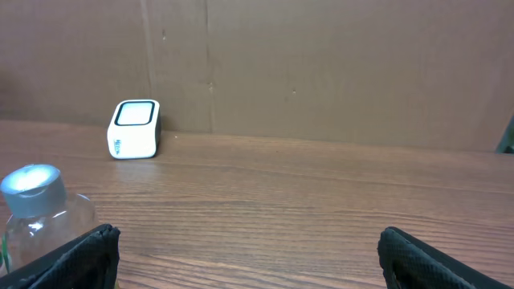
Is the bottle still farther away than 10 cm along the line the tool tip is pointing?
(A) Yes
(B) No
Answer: (B)
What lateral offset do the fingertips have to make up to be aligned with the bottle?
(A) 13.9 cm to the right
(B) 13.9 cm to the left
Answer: (B)
